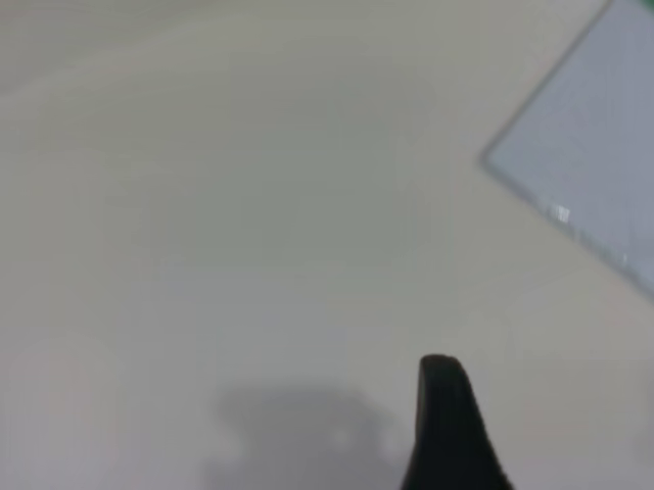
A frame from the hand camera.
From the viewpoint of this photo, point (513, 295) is 52.3 centimeters away.
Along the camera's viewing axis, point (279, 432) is 50.2 centimeters out.
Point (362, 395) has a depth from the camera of 50.7 centimeters.
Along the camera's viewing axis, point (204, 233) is 54.0 centimeters out.
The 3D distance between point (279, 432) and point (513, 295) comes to 22.2 centimeters.
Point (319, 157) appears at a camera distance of 55.3 centimeters.
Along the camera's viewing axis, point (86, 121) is 56.5 centimeters out.
